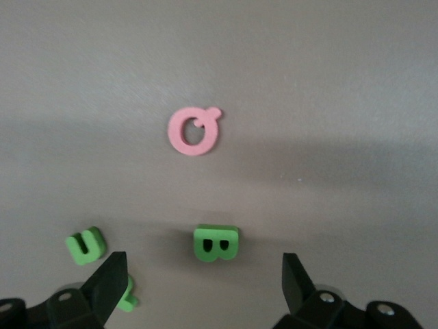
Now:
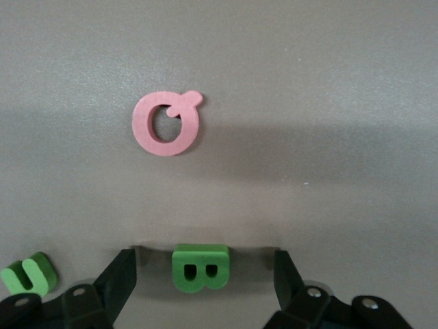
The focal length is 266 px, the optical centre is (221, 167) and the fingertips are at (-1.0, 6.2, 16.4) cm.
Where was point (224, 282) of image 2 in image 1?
[234, 255]
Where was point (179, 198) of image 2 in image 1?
[201, 188]
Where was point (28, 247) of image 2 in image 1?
[85, 222]
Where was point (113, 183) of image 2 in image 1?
[151, 175]
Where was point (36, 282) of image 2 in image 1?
[91, 249]
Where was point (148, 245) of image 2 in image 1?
[176, 224]
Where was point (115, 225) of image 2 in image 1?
[151, 207]
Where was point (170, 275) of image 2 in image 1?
[192, 246]
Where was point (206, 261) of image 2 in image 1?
[220, 237]
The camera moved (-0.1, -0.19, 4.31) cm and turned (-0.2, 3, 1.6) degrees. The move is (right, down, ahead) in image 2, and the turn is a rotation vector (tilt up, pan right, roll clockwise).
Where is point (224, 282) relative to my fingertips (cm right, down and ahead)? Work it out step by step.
Match in image 1: (234, 255)
Lens distortion: small
Without the rotation = (234, 255) rotated by (0.2, -3, -1.6) degrees = (222, 254)
Disparity in y = 254 - 282 = -28 px
Pixels from centre = 254 - 167 = 87 px
Depth = (focal length * move down - pixels from centre * move ahead) / disparity = (266 * (-0.19) - 87 * 4.31) / (-28) = (-50.54 - 374.97) / (-28) = -425.51 / (-28) = 15.2 cm
Right of the camera = (x - centre x) * depth / focal length = (224 - 221) * 15.2 / 266 = 0.2 cm
Down from the camera = (y - centre y) * depth / focal length = (282 - 167) * 15.2 / 266 = 6.6 cm
From the fingertips = (right, down, depth) - fingertips = (0.2, 6.6, 15.2) - (-1.0, 6.2, 16.4) = (1.2, 0.4, -1.2) cm
Between the fingers? yes
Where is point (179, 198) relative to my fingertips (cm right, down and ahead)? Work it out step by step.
Match in image 1: (201, 188)
Lens distortion: small
Without the rotation = (201, 188) rotated by (0.2, -3, -1.6) degrees = (188, 188)
Disparity in y = 188 - 198 = -10 px
Pixels from centre = 188 - 167 = 21 px
Depth = (focal length * move down - pixels from centre * move ahead) / disparity = (266 * (-0.19) - 21 * 4.31) / (-10) = (-50.54 - 90.51) / (-10) = -141.05 / (-10) = 14.1 cm
Right of the camera = (x - centre x) * depth / focal length = (179 - 221) * 14.1 / 266 = -2.2 cm
Down from the camera = (y - centre y) * depth / focal length = (198 - 167) * 14.1 / 266 = 1.6 cm
From the fingertips = (right, down, depth) - fingertips = (-2.2, 1.6, 14.1) - (-1.0, 6.2, 16.4) = (-1.2, -4.6, -2.3) cm
Between the fingers? no
